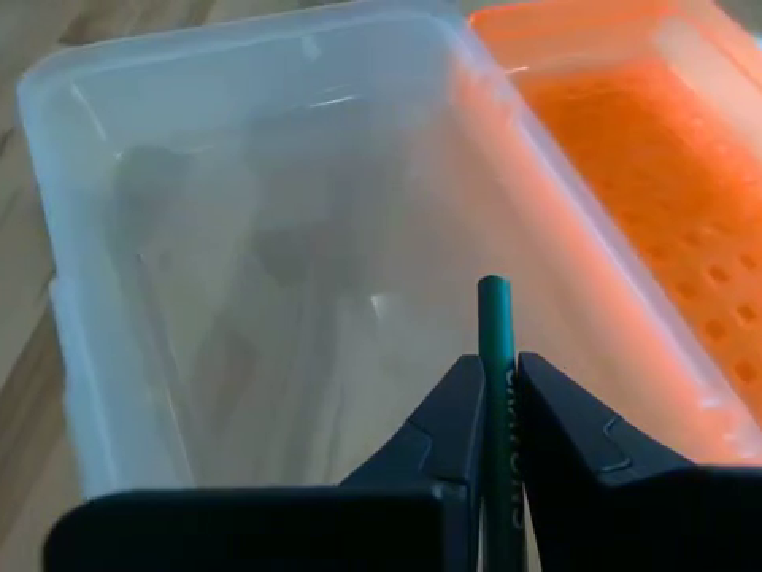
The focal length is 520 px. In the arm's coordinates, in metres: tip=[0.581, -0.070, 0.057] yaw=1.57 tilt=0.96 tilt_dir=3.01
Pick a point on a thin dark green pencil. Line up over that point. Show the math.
Thin dark green pencil: pixel (494, 343)
Spot straight below the gripper: (497, 375)
Error right in the picture ≈ -0.004 m
Error up in the picture ≈ 0.001 m
Picture right, in the arm's axes = (cos(yaw), sin(yaw)) = (cos(1.57), sin(1.57)) = (0.001, 1.000)
Picture up, in the arm's axes = (-sin(yaw), cos(yaw)) = (-1.000, 0.001)
Move = error right × picture right + error up × picture up = -0.004 × (0.001, 1.000) + 0.001 × (-1.000, 0.001) = (-0.001, -0.004) m
Goal = tip + move = (0.581, -0.070) + (-0.001, -0.004) = (0.580, -0.074) m
Length of the move = √((-0.001)² + (-0.004)²) = 0.004 m
Lined up to begin with (within 0.02 m)? 0.004 < 0.02, so yes
